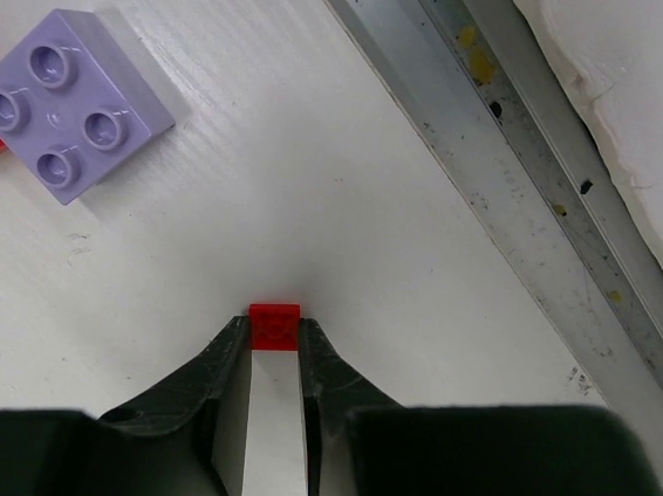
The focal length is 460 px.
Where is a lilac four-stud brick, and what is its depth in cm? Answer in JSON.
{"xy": [69, 104], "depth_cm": 10.2}
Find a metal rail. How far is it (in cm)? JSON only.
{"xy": [499, 190], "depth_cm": 14.1}
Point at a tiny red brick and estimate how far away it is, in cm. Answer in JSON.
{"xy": [275, 326], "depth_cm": 14.6}
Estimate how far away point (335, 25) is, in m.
0.111
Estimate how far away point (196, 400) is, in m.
0.081
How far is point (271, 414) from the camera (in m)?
0.167
